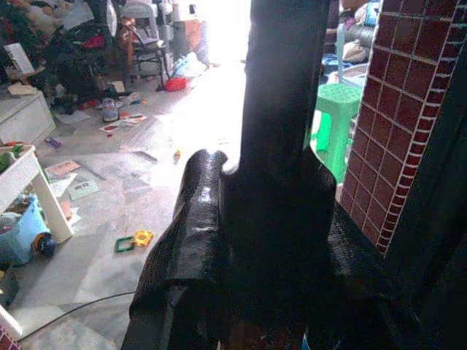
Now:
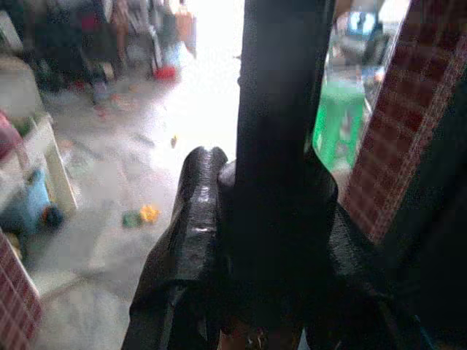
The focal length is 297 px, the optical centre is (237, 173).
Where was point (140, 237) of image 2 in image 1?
[131, 264]
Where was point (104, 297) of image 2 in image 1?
[87, 336]
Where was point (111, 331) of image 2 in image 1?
out of view
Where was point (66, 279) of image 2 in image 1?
[51, 315]
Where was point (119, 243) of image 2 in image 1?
[109, 272]
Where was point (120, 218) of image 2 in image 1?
[113, 244]
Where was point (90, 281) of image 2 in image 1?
[75, 316]
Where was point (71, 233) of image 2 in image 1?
[63, 262]
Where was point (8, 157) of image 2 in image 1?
out of view
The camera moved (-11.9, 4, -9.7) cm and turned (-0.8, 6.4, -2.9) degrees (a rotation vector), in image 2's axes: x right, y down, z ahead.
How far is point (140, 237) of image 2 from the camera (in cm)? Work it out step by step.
In image 1: (131, 264)
Lens distortion: small
With the camera's turn undone = (131, 264) rotated by (0.8, -6.4, 2.9) degrees = (88, 257)
Disparity in x = 88 - 140 = -52 px
Pixels from centre = 88 - 237 = -149 px
Depth = (focal length · move right - pixels from centre · move ahead) / disparity = (297 · (-11.9) - (-149) · (-9.7)) / (-52) = (-3534.3 - 1445.3) / (-52) = -4979.6 / (-52) = 95.8 cm
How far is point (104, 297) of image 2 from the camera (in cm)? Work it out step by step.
In image 1: (87, 336)
Lens distortion: small
With the camera's turn undone = (87, 336) rotated by (0.8, -6.4, 2.9) degrees = (35, 332)
Disparity in x = 35 - 104 = -69 px
Pixels from centre = 35 - 237 = -202 px
Depth = (focal length · move right - pixels from centre · move ahead) / disparity = (297 · (-11.9) - (-202) · (-9.7)) / (-69) = (-3534.3 - 1959.4) / (-69) = -5493.7 / (-69) = 79.6 cm
